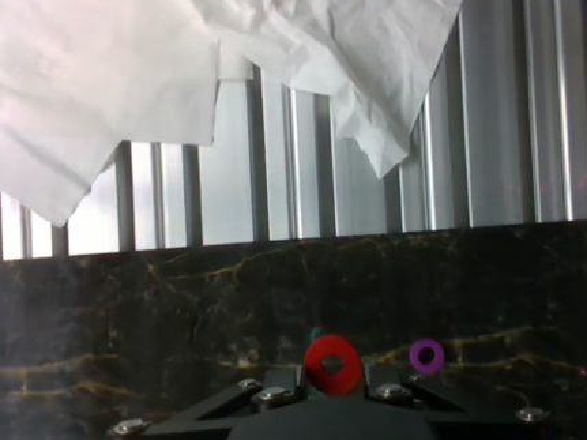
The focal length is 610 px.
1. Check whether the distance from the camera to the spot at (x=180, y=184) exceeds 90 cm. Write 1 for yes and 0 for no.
0
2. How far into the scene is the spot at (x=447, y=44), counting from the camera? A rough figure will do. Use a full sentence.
The depth of the spot at (x=447, y=44) is 35 cm.
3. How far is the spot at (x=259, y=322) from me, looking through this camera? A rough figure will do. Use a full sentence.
Seen from the camera, the spot at (x=259, y=322) lies at a depth of 36 cm.
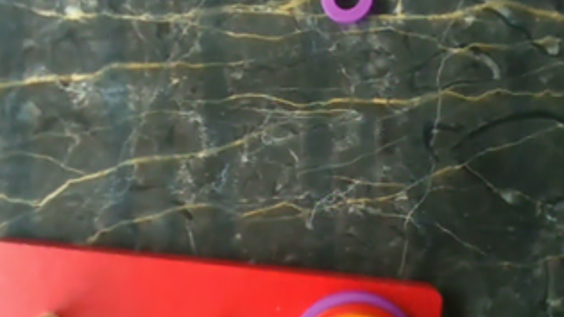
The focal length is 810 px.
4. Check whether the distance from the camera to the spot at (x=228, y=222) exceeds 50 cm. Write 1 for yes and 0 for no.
0
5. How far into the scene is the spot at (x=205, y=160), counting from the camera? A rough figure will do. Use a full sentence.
The depth of the spot at (x=205, y=160) is 32 cm.
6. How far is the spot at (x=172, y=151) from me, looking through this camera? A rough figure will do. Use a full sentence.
Seen from the camera, the spot at (x=172, y=151) lies at a depth of 32 cm.
